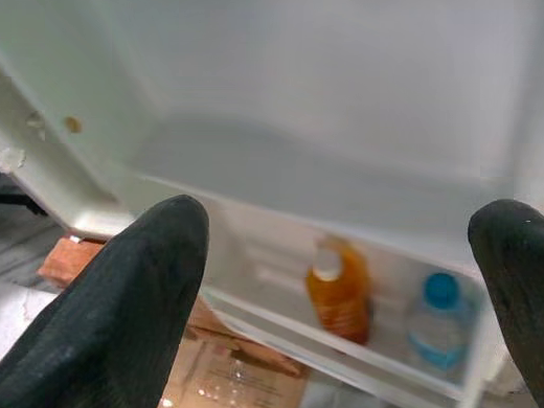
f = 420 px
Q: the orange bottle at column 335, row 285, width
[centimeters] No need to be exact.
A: approximately 6 cm
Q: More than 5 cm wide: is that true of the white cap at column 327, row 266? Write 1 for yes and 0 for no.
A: 0
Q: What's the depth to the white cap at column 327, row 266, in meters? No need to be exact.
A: approximately 0.41 m
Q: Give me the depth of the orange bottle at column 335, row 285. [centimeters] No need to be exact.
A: approximately 42 cm
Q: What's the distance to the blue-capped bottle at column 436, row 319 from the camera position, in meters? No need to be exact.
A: approximately 0.37 m
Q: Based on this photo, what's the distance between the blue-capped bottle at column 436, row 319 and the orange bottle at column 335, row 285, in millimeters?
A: approximately 101 mm
